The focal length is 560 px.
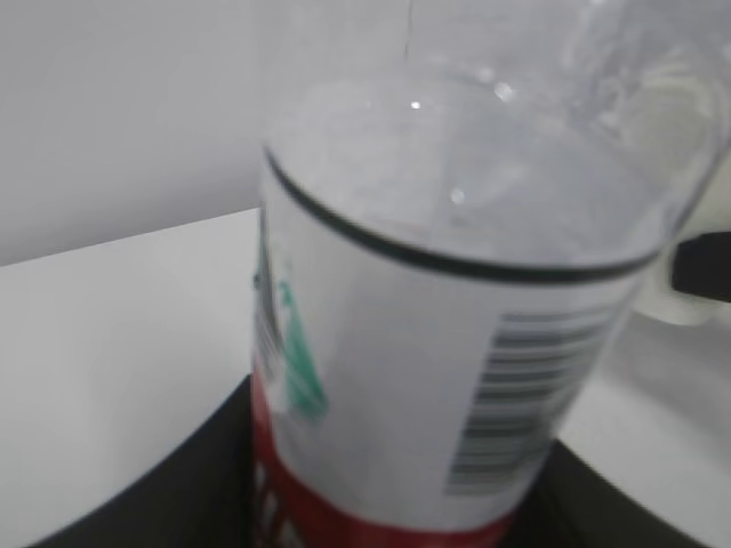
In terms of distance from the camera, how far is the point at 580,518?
72mm

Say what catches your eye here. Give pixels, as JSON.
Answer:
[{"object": "bottle", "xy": [457, 344]}]

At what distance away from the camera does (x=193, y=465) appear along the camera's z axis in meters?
0.082

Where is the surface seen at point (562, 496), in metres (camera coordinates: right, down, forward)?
(0.026, 0.032, 0.077)

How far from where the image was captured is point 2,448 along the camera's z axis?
0.745ft

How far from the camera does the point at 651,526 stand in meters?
0.071

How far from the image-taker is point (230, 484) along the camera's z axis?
8.5cm

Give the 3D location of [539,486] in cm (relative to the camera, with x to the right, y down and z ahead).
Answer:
(2.4, 3.3, 8.0)

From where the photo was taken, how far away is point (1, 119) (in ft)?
1.108

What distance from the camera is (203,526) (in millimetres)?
72

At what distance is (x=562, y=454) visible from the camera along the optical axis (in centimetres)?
8.9
